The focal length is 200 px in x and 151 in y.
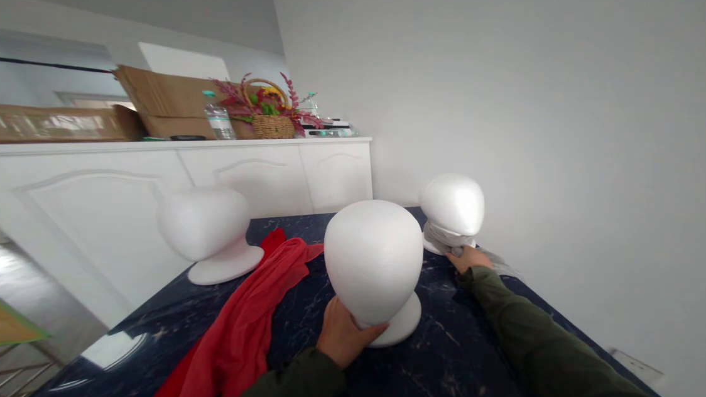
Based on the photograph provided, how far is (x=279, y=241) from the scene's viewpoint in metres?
0.676

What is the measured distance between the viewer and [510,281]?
1.351ft

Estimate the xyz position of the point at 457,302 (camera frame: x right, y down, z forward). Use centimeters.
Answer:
(21.2, 27.8, 38.1)

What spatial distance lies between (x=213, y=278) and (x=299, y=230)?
301mm

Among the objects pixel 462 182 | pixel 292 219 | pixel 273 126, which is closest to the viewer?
pixel 462 182

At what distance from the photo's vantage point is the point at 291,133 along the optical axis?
879mm

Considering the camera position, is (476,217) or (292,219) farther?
(292,219)

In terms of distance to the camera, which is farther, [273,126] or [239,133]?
[239,133]

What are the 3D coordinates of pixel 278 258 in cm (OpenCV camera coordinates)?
(-18.2, 20.0, 54.4)

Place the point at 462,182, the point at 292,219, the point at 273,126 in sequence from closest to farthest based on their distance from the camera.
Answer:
the point at 462,182 < the point at 273,126 < the point at 292,219

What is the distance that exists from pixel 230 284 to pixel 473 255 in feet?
1.929

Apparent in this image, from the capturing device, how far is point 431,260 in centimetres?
52.1

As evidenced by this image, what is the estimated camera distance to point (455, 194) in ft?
1.476

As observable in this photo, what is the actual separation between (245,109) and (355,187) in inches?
26.36

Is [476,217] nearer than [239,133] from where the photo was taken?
Yes

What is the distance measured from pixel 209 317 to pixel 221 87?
3.078ft

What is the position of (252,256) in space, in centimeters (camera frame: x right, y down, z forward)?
(-26.3, 20.7, 58.6)

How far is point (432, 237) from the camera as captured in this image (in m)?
0.536

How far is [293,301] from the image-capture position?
0.446m

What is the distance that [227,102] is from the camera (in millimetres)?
815

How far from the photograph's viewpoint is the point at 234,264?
1.762 feet

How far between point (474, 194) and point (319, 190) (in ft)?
2.578

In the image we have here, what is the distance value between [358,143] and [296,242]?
74.5 centimetres
